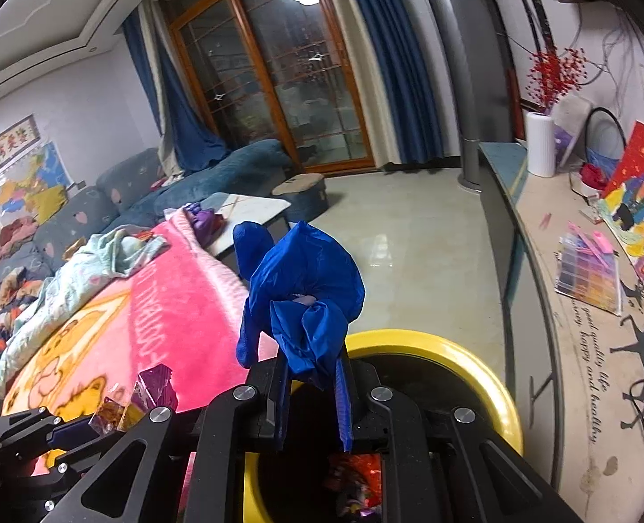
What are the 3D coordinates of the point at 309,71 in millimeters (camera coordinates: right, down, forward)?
(-92, -1677, 1978)

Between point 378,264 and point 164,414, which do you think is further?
point 378,264

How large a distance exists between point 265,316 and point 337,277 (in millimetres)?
38

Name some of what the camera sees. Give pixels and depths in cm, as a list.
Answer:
- bunched blue glove (301, 284): 12.2 cm
- pale tiled floor (426, 257): 116.7 cm
- low cabinet (506, 230): 62.4 cm

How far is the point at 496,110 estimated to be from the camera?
117.9 cm

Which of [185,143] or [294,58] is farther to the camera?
[185,143]

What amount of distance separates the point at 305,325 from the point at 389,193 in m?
1.813

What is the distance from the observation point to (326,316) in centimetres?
10.4

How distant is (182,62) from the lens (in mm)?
2018

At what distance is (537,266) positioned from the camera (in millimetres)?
388

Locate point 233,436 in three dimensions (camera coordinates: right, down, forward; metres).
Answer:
(-0.023, 0.045, 0.057)

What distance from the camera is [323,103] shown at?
2.147 meters

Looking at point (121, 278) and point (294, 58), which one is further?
point (294, 58)

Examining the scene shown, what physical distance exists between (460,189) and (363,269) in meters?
0.932

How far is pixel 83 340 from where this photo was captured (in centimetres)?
37.3

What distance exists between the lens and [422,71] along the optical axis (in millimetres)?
1421

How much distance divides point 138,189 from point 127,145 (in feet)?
2.639

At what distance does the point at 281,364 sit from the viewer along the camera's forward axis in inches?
3.70
